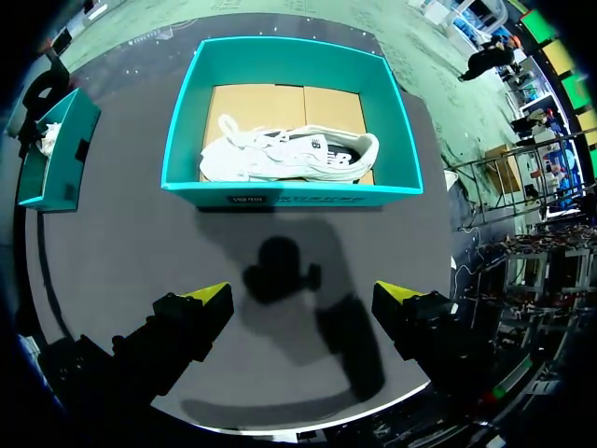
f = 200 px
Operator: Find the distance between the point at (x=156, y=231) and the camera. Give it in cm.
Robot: 30.7 centimetres
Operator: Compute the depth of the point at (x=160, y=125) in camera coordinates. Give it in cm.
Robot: 32.6 centimetres
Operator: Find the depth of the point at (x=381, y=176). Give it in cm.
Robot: 37.2 centimetres
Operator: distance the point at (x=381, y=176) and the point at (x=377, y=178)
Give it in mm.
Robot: 19 millimetres
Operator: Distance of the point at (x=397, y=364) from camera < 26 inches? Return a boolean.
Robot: true
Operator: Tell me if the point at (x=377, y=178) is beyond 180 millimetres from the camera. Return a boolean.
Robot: true
